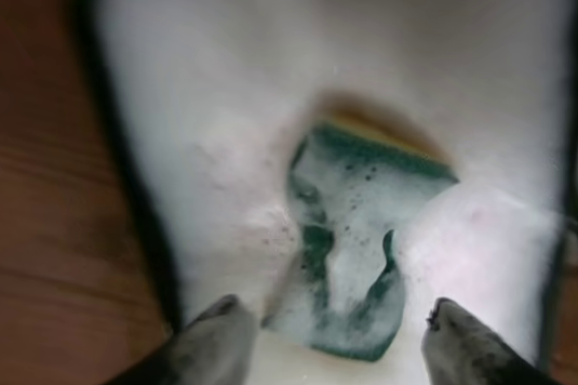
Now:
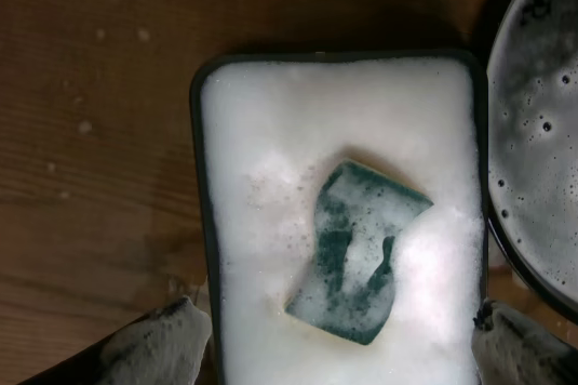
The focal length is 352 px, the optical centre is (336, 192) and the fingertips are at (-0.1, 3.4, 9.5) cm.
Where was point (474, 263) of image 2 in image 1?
[538, 265]
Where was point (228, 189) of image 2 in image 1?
[168, 166]
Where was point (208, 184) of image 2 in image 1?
[133, 161]
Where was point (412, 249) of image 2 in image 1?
[428, 241]
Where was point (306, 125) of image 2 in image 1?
[271, 68]
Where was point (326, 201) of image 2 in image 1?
[296, 185]
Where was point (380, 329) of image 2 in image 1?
[391, 341]
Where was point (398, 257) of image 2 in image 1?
[406, 251]
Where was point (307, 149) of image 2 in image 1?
[276, 101]
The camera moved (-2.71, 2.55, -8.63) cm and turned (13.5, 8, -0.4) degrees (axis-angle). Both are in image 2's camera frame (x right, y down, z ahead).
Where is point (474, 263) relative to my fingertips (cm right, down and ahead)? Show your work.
In image 1: (538, 265)
Lens distortion: small
Corrected for the turn = (538, 265) rotated by (-13.5, -8, 0.4) degrees = (489, 351)
Shift in y = 351 - 263 = 88 px
Pixels from centre = 351 - 192 = 159 px
Depth = (focal length * move down - pixels from centre * move ahead) / shift = (352 * 2.55 - 159 * (-8.63)) / 88 = (897.6 - (-1372.17)) / 88 = 2269.77 / 88 = 25.8 cm
Right of the camera = (x - centre x) * depth / focal length = (474 - 336) * 25.8 / 352 = 10.1 cm
Down from the camera = (y - centre y) * depth / focal length = (263 - 192) * 25.8 / 352 = 5.2 cm
From the fingertips = (right, down, depth) - fingertips = (10.1, 5.2, 25.8) - (-0.1, 3.4, 9.5) = (10.2, 1.8, 16.3) cm
Between the fingers? no
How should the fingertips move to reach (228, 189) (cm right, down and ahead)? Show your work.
In image 1: (168, 166)
Lens distortion: small
Corrected for the turn = (168, 166) rotated by (-13.5, -8, 0.4) degrees = (100, 249)
Shift in x = 100 - 228 = -128 px
Pixels from centre = 100 - 336 = -236 px
Depth = (focal length * move right - pixels from centre * move ahead) / shift = (352 * (-2.71) - (-236) * (-8.63)) / (-128) = (-953.92 - 2036.68) / (-128) = -2990.6 / (-128) = 23.4 cm
Right of the camera = (x - centre x) * depth / focal length = (228 - 336) * 23.4 / 352 = -7.2 cm
Down from the camera = (y - centre y) * depth / focal length = (189 - 192) * 23.4 / 352 = -0.2 cm
From the fingertips = (right, down, depth) - fingertips = (-7.2, -0.2, 23.4) - (-0.1, 3.4, 9.5) = (-7.1, -3.6, 13.9) cm
Between the fingers? no
